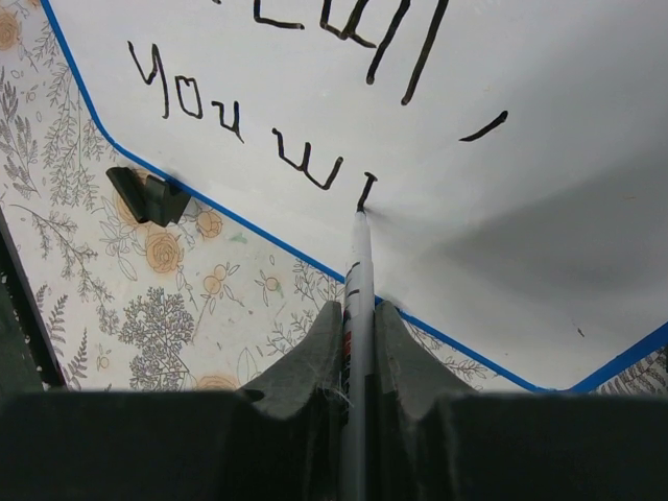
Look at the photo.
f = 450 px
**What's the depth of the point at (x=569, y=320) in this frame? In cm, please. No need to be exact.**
17

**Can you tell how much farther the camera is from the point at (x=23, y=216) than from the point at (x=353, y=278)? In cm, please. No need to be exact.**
19

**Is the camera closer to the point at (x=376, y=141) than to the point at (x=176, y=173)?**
Yes

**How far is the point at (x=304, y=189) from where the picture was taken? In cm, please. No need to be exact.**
20

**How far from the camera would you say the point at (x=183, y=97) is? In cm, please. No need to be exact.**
21

